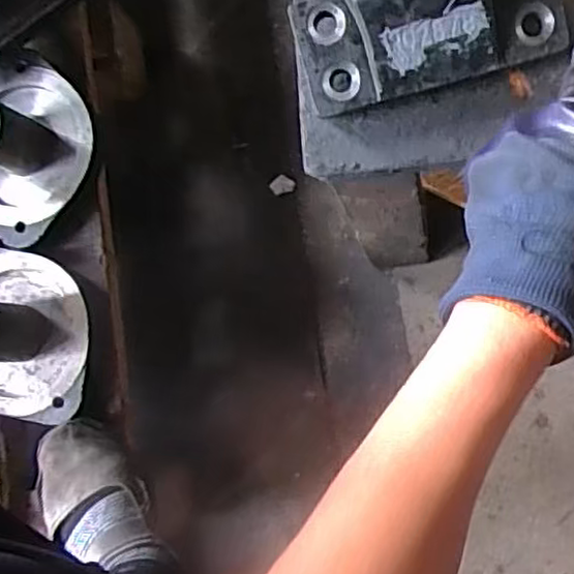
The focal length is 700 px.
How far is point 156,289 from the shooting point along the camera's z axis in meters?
0.770

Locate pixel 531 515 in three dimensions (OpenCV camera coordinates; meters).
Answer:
(0.231, 0.217, 0.642)

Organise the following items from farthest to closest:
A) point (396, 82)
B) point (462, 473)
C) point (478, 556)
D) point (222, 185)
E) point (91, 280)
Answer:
1. point (222, 185)
2. point (478, 556)
3. point (91, 280)
4. point (396, 82)
5. point (462, 473)

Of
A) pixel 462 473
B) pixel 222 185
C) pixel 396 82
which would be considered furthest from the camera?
pixel 222 185

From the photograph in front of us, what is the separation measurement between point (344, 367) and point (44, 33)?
0.389m

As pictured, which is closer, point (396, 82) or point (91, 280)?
point (396, 82)

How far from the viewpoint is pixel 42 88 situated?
0.571 metres

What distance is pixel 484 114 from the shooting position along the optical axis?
0.386 metres

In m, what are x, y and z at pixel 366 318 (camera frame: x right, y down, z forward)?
(0.080, 0.031, 0.692)

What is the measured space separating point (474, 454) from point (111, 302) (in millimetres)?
383

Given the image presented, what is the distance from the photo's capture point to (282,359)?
28.54 inches

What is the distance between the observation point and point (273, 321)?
728mm

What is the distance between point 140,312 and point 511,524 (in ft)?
1.391

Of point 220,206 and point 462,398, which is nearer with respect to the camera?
point 462,398

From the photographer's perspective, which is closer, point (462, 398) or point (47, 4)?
point (462, 398)

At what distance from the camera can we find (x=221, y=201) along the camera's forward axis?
2.341 feet

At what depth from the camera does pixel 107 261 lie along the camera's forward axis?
1.956ft

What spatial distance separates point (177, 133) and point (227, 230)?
0.109 metres

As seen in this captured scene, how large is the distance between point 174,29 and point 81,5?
0.445 ft

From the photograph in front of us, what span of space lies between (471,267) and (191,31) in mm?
509

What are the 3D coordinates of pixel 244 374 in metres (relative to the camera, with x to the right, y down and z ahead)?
(-0.040, 0.088, 0.713)

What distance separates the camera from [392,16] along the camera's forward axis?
1.166 ft

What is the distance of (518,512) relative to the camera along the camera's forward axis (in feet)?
2.114
